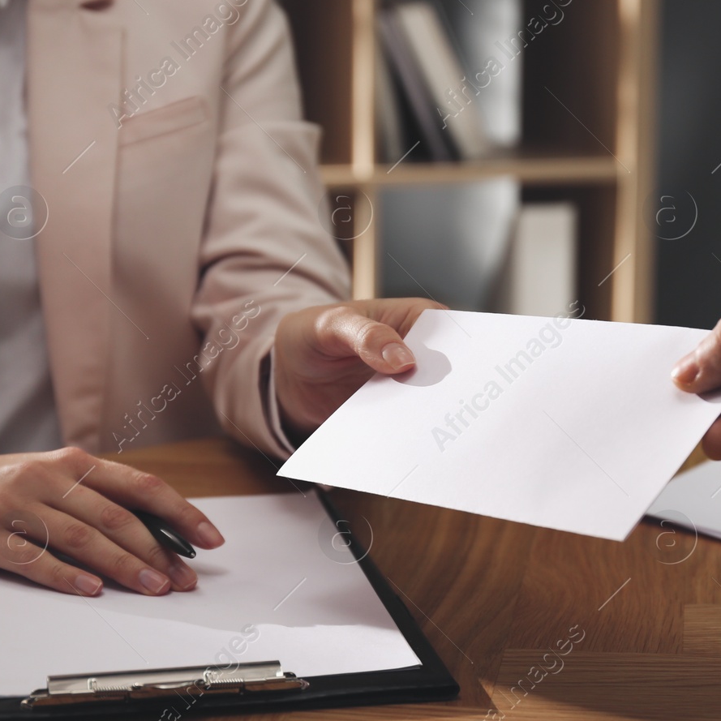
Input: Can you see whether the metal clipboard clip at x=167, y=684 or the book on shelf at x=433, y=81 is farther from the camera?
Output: the book on shelf
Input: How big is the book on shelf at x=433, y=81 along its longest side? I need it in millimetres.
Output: 191 millimetres
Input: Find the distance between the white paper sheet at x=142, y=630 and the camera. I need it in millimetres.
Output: 658 millimetres
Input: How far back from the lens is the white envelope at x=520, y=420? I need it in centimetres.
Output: 68.4 centimetres
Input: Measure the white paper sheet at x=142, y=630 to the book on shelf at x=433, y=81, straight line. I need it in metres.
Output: 1.118 metres
